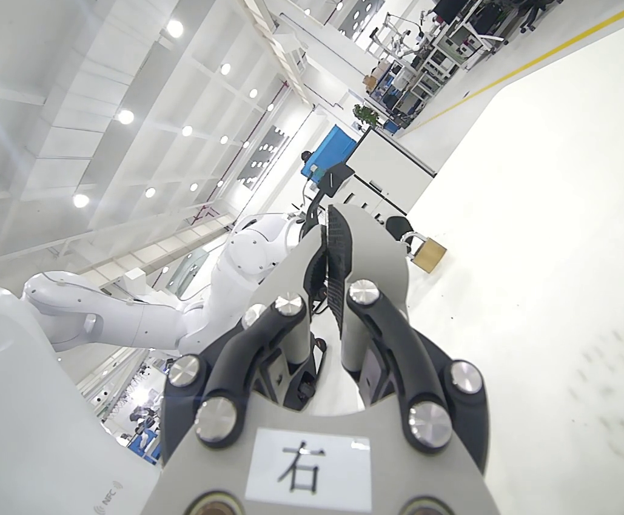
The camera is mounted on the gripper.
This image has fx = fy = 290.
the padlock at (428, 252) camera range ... 42cm
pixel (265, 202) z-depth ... 663cm
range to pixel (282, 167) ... 650cm
